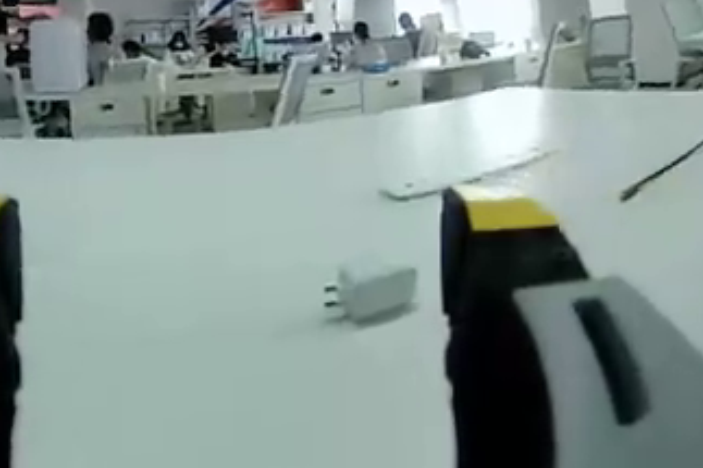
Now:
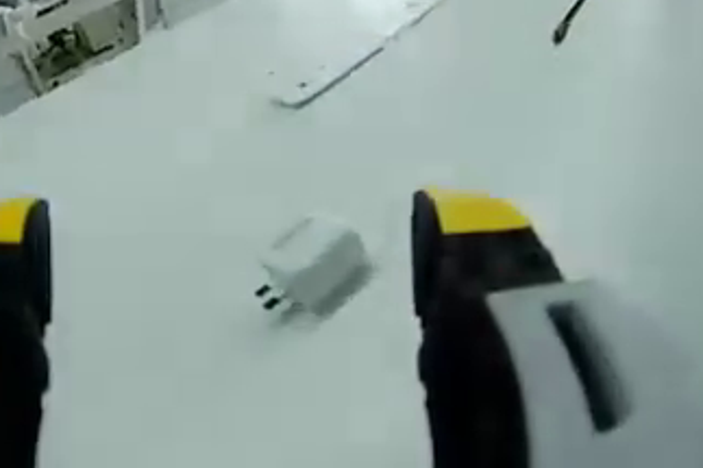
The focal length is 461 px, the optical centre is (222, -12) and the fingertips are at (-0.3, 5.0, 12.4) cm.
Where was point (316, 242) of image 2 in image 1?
[381, 266]
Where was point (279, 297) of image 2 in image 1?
[338, 302]
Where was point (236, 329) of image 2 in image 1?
[292, 319]
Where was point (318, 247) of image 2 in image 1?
[382, 269]
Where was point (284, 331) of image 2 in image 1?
[333, 331]
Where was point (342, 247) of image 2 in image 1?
[401, 276]
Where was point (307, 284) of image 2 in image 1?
[362, 299]
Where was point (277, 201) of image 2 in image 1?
[357, 249]
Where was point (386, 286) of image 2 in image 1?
[422, 320]
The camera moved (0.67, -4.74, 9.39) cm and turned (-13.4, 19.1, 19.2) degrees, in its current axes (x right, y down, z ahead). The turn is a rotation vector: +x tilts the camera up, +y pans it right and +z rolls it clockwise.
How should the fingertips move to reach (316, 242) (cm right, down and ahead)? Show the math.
Match in image 1: (381, 266)
Lens distortion: large, but it mostly cancels out here
Without the rotation = (381, 266) rotated by (13.4, -19.1, -19.2) degrees = (269, 90)
Parallax in y = 90 - 242 = -152 px
Pixels from centre = 90 - (-12) = 102 px
Depth = (focal length * move down - pixels from centre * move ahead) / parallax = (461 * (-4.74) - 102 * 9.39) / (-152) = (-2185.14 - 957.78) / (-152) = -3142.92 / (-152) = 20.7 cm
Right of the camera: about 4.8 cm
Down from the camera: about 13.1 cm
From the fingertips = (right, down, depth) - fingertips = (4.8, 13.1, 20.7) - (-0.3, 5.0, 12.4) = (5.1, 8.1, 8.3) cm
Would the fingertips close on that exact spot? no
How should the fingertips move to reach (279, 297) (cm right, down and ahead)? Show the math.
Match in image 1: (338, 302)
Lens distortion: large, but it mostly cancels out here
Without the rotation = (338, 302) rotated by (13.4, -19.1, -19.2) degrees = (245, 132)
Parallax in y = 132 - 297 = -165 px
Pixels from centre = 132 - (-12) = 144 px
Depth = (focal length * move down - pixels from centre * move ahead) / parallax = (461 * (-4.74) - 144 * 9.39) / (-165) = (-2185.14 - 1352.16) / (-165) = -3537.3 / (-165) = 21.4 cm
Right of the camera: about 3.2 cm
Down from the camera: about 17.3 cm
From the fingertips = (right, down, depth) - fingertips = (3.2, 17.3, 21.4) - (-0.3, 5.0, 12.4) = (3.5, 12.3, 9.0) cm
Would the fingertips close on that exact spot? no
